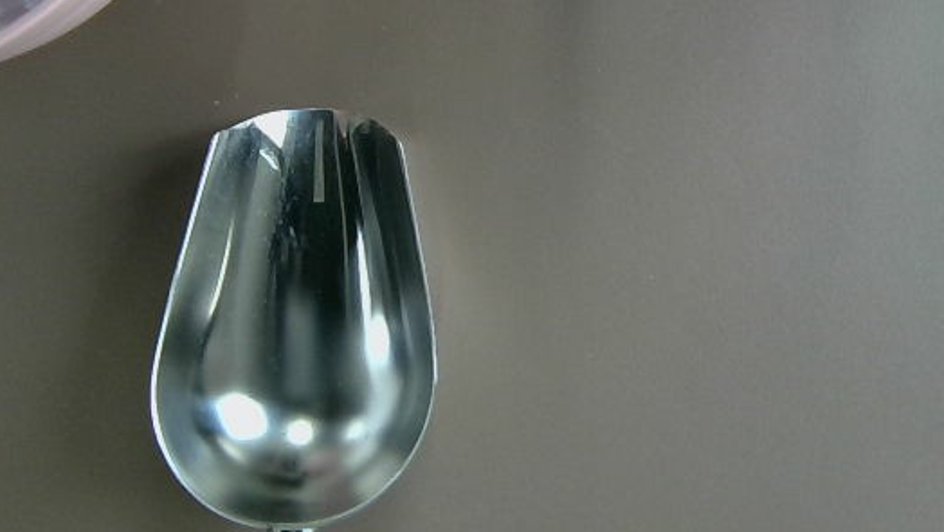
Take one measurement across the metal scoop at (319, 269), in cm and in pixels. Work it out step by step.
True span ≈ 14.5 cm
Edges: (258, 525), (356, 118)
Span in pixels = √((356 - 258)² + (525 - 118)²) = 419 px
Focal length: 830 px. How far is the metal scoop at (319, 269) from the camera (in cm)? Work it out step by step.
Depth = focal length · true span / span in pixels = 830 · 14.5 / 419 = 28.7 cm
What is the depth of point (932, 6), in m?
0.335
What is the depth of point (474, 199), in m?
0.327
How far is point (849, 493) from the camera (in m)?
0.334
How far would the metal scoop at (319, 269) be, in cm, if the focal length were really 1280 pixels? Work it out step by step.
Depth = focal length · true span / span in pixels = 1280 · 14.5 / 419 = 44.3 cm
